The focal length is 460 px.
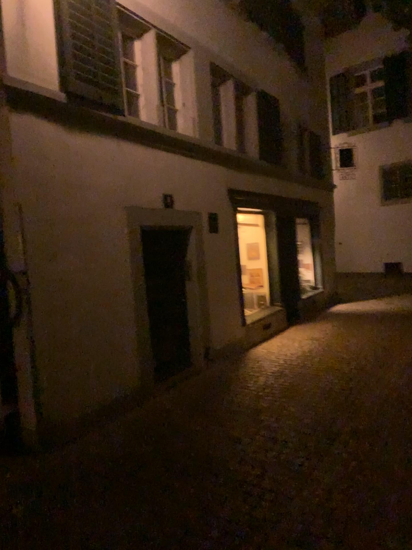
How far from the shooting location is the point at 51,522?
274 cm

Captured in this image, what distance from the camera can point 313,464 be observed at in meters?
3.34

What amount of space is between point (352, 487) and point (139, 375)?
8.33ft

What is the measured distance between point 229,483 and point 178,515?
49 centimetres

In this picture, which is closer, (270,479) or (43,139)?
(270,479)

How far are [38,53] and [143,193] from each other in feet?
5.60

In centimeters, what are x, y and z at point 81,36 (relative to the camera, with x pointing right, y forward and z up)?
(-110, 405, 206)

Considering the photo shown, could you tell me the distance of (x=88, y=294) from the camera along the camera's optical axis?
4191 mm

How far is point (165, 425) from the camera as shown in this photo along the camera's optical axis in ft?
13.7

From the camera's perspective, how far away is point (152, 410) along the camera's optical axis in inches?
179

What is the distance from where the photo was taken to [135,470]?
3.35 meters

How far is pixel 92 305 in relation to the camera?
13.9 feet

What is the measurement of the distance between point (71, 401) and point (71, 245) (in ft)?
4.47

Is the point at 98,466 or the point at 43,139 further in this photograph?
the point at 43,139

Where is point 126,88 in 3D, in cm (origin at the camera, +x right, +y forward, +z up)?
(-81, 473, 187)

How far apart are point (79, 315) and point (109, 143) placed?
172 cm

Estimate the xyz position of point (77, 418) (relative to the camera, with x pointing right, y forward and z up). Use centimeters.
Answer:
(-112, 400, -131)

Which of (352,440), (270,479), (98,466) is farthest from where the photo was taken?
(352,440)

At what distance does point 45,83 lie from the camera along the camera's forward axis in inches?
151

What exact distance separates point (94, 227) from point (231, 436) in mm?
2249

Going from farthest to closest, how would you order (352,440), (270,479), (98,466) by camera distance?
(352,440) > (98,466) > (270,479)

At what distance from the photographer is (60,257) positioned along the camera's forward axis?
3898 mm
